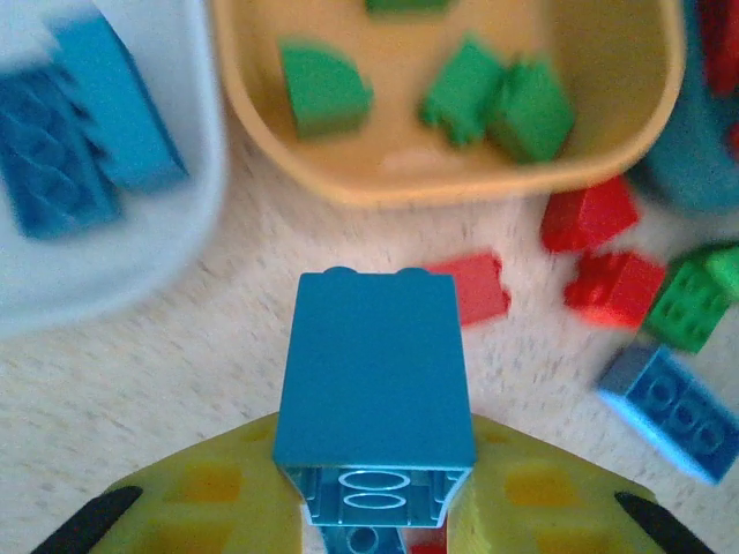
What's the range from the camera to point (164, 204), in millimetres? 193 mm
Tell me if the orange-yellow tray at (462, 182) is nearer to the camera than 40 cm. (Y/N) Y
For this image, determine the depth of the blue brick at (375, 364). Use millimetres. 81 mm
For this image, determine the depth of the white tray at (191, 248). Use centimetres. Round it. 14 cm
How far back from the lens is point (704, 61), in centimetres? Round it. 22 cm
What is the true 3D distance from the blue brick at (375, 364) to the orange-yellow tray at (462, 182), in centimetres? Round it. 9 cm
